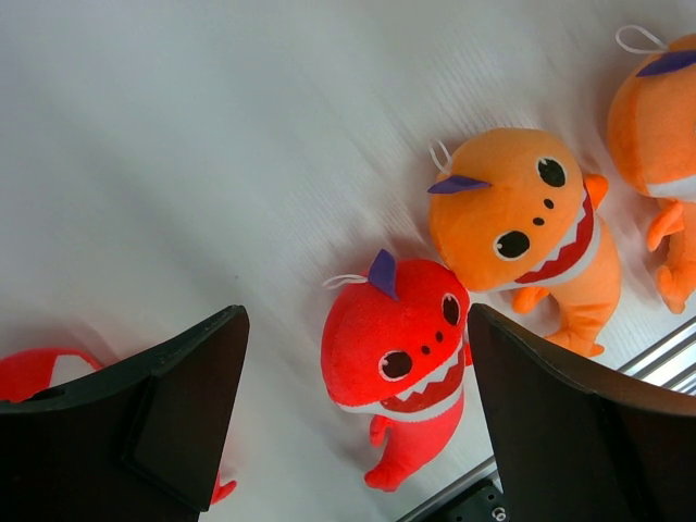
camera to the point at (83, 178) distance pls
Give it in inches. 13.2 in or so.
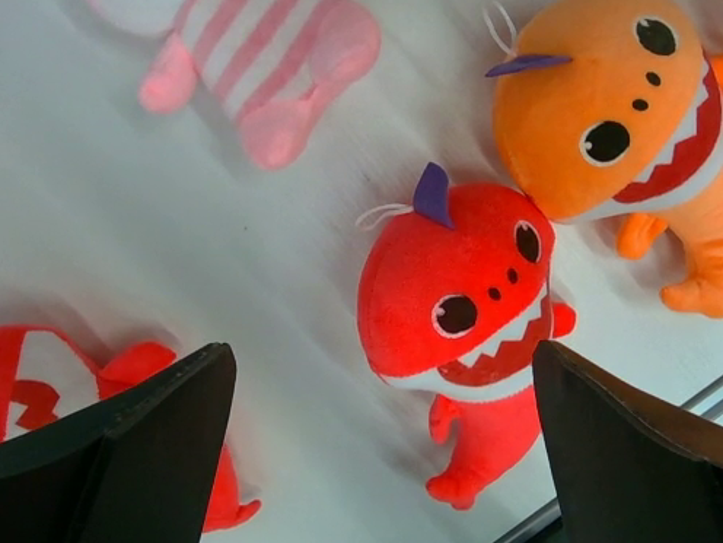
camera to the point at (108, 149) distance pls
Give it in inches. 14.4 in or so.
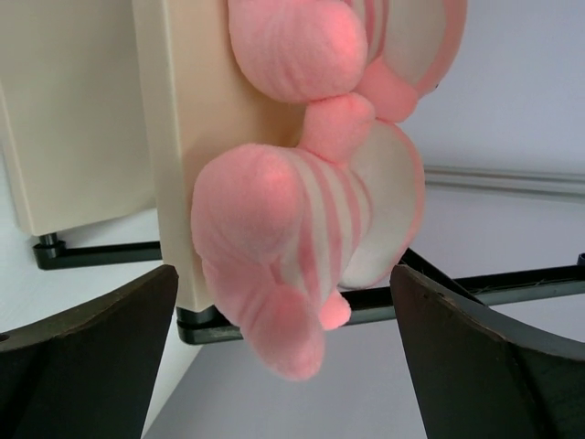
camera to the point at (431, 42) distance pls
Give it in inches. 7.8 in or so.
